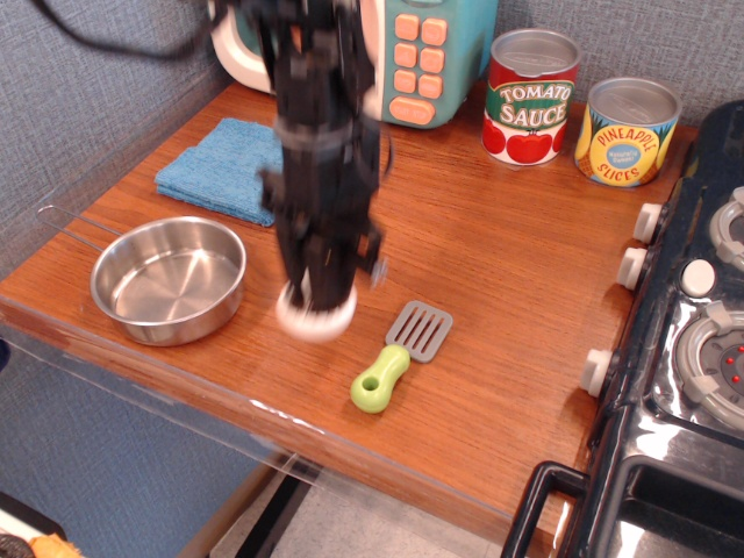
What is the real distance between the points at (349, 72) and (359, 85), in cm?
1.6
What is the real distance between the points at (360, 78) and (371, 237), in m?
0.079
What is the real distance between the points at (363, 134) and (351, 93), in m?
0.030
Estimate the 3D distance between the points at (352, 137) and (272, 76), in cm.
5.0
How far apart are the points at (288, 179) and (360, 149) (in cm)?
4.2
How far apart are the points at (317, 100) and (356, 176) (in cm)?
5.4
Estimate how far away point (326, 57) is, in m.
0.333
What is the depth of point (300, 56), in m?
0.334
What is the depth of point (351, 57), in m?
0.332
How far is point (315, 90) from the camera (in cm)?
33.4
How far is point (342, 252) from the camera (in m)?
0.379
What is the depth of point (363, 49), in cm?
34.3
